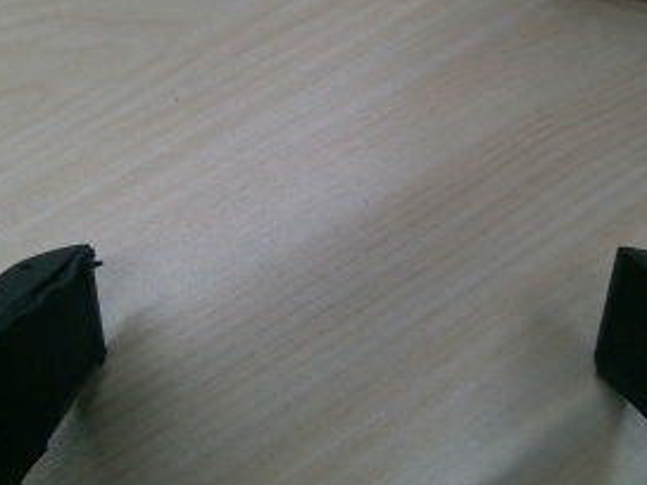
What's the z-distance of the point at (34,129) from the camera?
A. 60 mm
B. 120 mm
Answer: B. 120 mm
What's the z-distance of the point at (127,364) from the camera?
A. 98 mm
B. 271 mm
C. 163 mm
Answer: A. 98 mm
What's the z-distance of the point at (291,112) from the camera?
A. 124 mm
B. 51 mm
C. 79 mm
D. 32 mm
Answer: A. 124 mm
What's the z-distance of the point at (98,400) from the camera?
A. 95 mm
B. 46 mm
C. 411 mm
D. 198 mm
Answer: A. 95 mm
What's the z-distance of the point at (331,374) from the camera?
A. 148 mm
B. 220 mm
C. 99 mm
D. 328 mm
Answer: C. 99 mm
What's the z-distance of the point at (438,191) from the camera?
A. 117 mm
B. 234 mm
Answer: A. 117 mm
